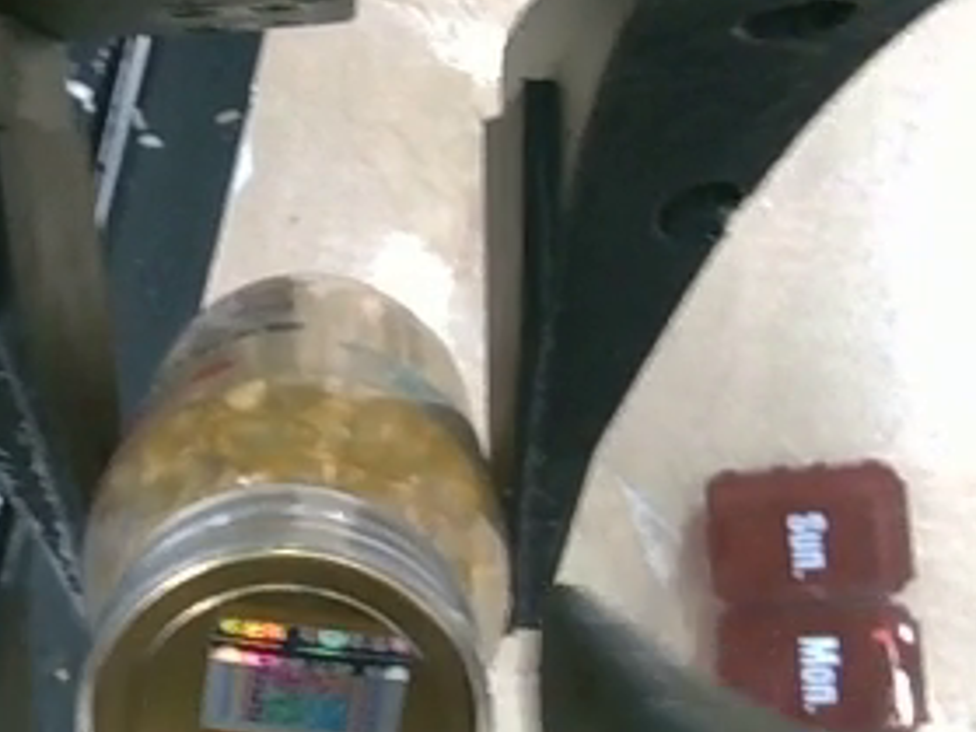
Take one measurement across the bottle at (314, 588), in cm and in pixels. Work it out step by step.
Physical size ~ 4.7 cm
Edge pixels: (87, 578), (507, 598)
Size in pixels = sqrt((507 - 87)**2 + (598 - 578)**2) = 420 px
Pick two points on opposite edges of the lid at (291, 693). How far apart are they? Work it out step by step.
Physical size ~ 3.8 cm
Edge pixels: (82, 693), (484, 693)
Size in pixels = 484 - 82 = 402 px
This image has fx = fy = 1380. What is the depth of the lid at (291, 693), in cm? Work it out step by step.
Distance from the camera = focal length * physical size / size in pixels = 1380 * 3.8 / 402 = 13.0 cm
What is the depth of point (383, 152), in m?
0.344
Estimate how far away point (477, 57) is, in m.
0.340
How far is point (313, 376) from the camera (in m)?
0.163
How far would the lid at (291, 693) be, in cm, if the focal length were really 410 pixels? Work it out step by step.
Distance from the camera = focal length * physical size / size in pixels = 410 * 3.8 / 402 = 3.9 cm
